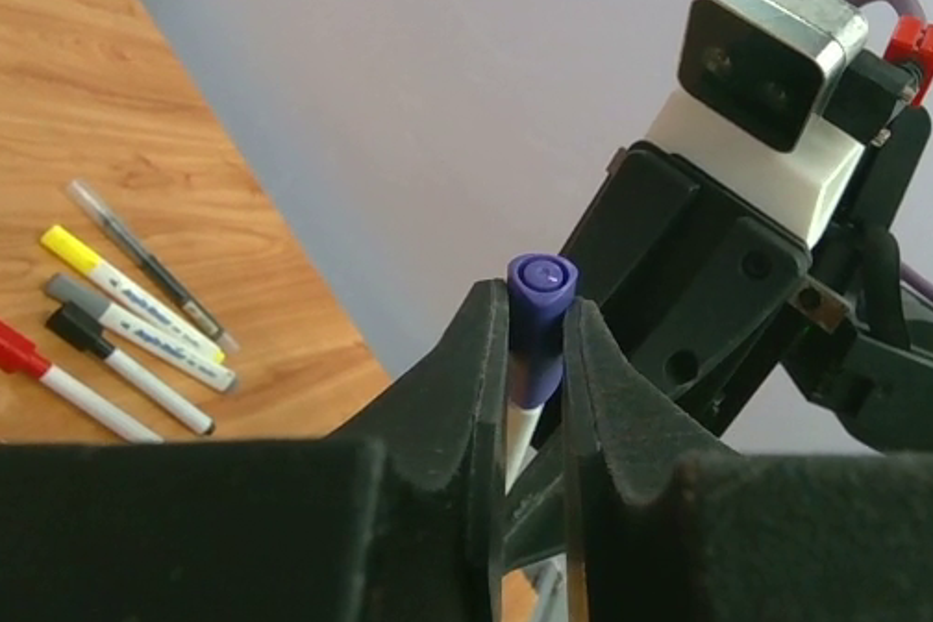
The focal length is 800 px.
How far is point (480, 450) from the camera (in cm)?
8.1
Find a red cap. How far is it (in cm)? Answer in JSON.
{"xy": [6, 348], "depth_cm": 35.4}
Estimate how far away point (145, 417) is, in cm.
41.4
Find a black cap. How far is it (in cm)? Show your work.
Pixel: (73, 324)
Edge pixels: (55, 311), (110, 352)
Size in the image = √((110 − 55)² + (352 − 311)²) = 69 px
True size ≈ 3.3 cm
Depth = focal length × true size ÷ size in the image = 800 × 3.3 ÷ 69 = 38.3 cm
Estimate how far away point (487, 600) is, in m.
0.09
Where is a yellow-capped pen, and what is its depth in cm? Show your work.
Pixel: (62, 241)
Edge pixels: (47, 232), (220, 362)
Size in the image = √((220 − 47)² + (362 − 232)²) = 216 px
True size ≈ 11.9 cm
Depth = focal length × true size ÷ size in the image = 800 × 11.9 ÷ 216 = 44.1 cm
